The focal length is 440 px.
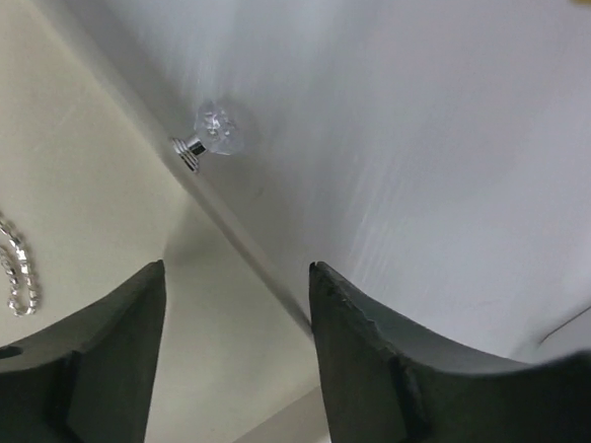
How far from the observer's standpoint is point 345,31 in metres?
0.142

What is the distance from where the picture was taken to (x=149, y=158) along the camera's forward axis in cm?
14.2

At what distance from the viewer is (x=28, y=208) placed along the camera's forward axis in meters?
0.138

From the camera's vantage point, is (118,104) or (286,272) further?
(286,272)

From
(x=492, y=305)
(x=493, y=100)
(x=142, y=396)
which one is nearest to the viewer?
(x=142, y=396)

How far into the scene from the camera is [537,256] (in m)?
0.186

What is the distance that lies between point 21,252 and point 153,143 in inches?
2.41

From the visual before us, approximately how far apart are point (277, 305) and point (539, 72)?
0.405ft

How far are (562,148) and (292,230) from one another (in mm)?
103

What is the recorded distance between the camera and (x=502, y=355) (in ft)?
0.655

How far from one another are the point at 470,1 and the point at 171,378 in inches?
6.71

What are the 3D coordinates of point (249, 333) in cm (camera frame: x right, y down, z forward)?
(-1.8, 4.4, 17.1)

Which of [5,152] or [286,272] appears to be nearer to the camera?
[5,152]

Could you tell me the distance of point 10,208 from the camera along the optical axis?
5.38 inches

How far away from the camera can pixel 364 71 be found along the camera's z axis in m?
0.148

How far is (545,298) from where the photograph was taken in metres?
0.194

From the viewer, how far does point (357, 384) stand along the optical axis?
0.098 metres

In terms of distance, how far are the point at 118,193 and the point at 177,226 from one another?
0.92 inches

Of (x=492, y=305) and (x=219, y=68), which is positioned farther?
(x=492, y=305)

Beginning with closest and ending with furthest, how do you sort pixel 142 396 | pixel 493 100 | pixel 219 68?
pixel 142 396, pixel 219 68, pixel 493 100

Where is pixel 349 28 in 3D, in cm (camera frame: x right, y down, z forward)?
(1.7, -6.1, 14.2)

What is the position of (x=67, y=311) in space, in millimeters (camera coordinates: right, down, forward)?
(-85, 34, 153)

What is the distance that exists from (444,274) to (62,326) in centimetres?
14.2
